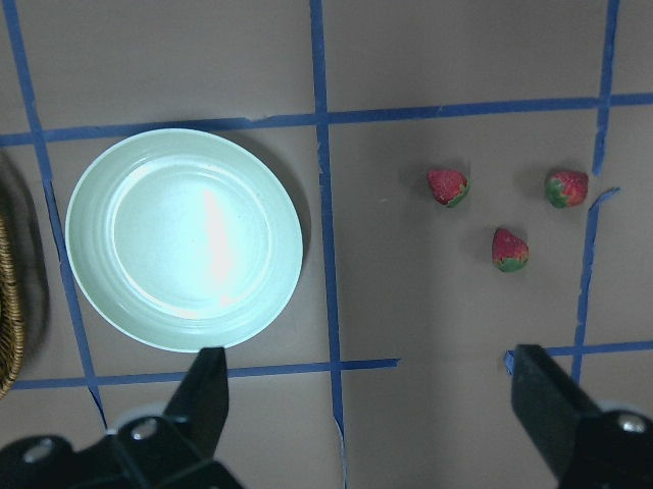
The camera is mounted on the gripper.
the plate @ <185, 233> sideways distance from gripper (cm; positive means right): -14.8
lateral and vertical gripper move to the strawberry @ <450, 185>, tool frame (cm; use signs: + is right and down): (+7.8, -3.6)
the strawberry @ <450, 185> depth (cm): 39.3
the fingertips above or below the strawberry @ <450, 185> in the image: below
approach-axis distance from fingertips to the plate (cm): 25.9
